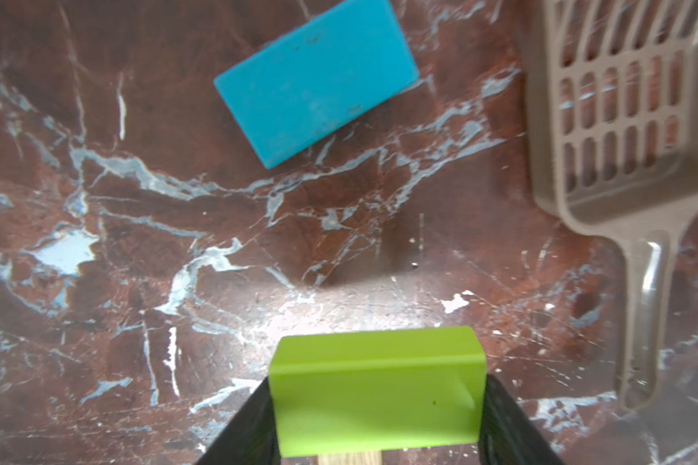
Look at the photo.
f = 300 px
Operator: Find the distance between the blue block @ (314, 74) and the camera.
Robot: ~9.7 centimeters
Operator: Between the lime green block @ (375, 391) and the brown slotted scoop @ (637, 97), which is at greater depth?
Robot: the brown slotted scoop
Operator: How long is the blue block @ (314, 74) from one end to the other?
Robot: ~6.1 centimeters
